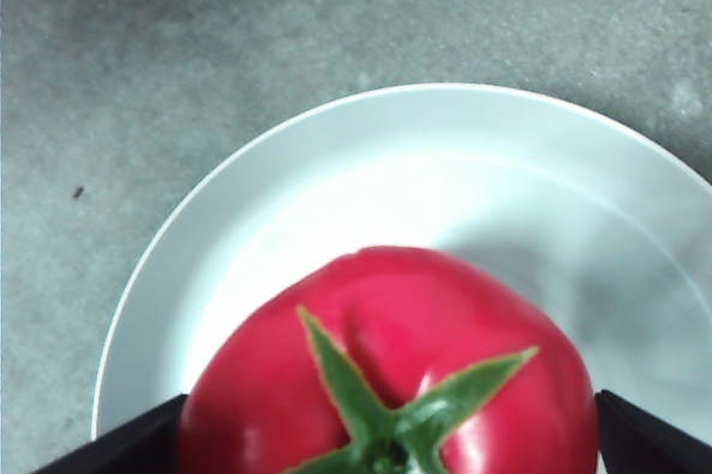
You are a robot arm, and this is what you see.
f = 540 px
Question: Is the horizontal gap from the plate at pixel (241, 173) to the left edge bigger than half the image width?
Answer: No

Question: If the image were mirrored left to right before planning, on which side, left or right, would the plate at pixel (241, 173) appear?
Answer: Right

